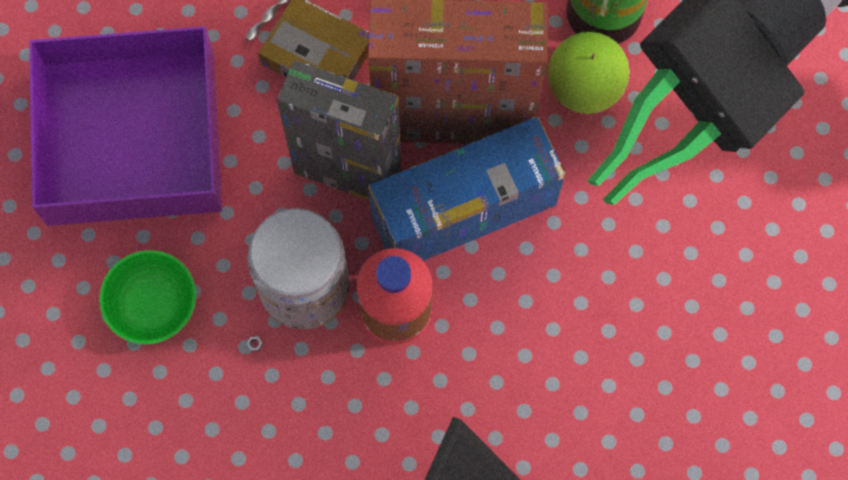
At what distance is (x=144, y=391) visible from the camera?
1458mm

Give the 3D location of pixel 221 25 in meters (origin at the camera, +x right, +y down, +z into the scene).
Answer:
(-0.201, -0.213, 1.560)

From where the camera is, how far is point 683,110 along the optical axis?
1536mm

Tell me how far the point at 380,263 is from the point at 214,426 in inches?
9.39

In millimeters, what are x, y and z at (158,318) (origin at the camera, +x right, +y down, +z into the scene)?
(-249, 74, 1473)

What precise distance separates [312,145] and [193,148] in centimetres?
16.6

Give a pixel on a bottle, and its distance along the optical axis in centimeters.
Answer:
(395, 295), 136.2 centimeters

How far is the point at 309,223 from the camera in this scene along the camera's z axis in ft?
4.506

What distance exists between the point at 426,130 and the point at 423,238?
0.126 meters

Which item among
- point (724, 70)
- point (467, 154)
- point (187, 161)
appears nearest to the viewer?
point (724, 70)

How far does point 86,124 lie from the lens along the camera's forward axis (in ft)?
5.010

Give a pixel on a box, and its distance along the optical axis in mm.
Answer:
[315, 41], 1525 mm

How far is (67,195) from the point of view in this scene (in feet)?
4.944

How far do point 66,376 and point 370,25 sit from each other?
441 millimetres

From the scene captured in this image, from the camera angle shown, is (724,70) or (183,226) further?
(183,226)

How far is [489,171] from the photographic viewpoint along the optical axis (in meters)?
1.413

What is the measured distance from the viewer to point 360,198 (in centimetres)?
151.0

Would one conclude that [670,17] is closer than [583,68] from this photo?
Yes

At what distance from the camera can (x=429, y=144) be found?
1.526 metres
